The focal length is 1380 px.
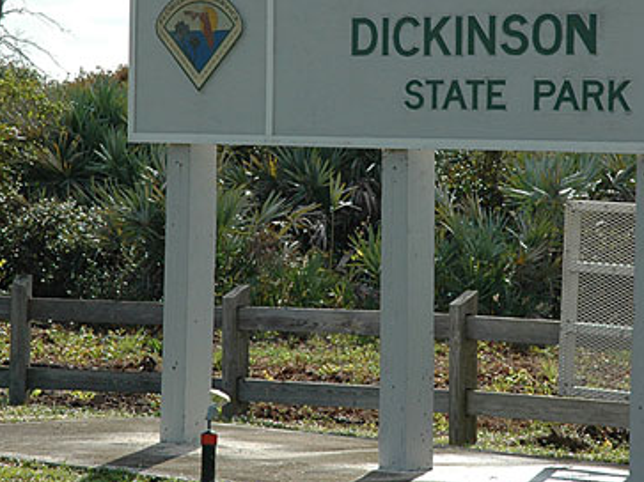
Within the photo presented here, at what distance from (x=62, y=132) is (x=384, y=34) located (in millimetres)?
12860

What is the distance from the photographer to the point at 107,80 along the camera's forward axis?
22721 millimetres

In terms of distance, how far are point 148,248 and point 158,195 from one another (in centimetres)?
75

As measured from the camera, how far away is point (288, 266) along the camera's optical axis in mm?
17839

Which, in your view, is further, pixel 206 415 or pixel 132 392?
pixel 132 392

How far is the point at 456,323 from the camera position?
11850mm

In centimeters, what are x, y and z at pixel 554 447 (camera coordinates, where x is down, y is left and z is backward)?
(187, -210, -1251)

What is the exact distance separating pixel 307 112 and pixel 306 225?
984 cm

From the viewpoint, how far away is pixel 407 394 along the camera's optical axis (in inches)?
380

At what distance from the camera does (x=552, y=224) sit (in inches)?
669

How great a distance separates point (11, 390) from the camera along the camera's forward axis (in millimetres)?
13537

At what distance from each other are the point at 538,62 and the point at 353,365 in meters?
7.23

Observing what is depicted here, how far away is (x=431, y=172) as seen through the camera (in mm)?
9666

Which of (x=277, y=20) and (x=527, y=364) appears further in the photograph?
(x=527, y=364)

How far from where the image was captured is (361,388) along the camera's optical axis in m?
12.3

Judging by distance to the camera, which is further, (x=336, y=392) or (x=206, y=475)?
(x=336, y=392)

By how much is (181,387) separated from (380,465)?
1.66m

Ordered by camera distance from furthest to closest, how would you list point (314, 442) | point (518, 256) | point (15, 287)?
point (518, 256) > point (15, 287) > point (314, 442)

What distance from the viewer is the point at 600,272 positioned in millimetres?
11276

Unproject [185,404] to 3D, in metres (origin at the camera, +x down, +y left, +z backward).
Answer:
(1.22, 1.02, -10.40)

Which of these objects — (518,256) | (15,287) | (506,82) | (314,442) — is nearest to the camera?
(506,82)

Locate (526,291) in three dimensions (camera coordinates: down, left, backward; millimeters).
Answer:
(622, -2512, -17005)

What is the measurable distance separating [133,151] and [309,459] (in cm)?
1134
